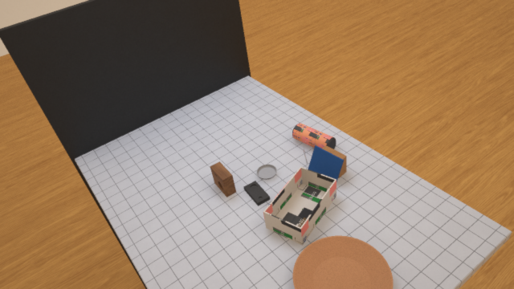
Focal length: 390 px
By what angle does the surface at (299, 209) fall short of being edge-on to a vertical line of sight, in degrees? 90°
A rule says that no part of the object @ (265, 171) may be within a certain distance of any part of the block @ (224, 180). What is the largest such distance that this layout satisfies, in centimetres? 7.8 cm
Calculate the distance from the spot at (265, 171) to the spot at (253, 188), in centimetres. 7.8 cm
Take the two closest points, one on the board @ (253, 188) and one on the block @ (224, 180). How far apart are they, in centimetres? 2.3 cm
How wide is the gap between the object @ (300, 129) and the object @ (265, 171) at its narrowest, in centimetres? 12.7 cm
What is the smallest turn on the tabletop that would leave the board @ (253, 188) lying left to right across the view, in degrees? 59°
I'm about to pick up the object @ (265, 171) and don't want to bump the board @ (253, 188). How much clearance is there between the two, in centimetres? 1.8 cm
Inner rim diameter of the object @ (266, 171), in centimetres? 5.7 cm
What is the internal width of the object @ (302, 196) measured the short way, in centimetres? 10.0 cm
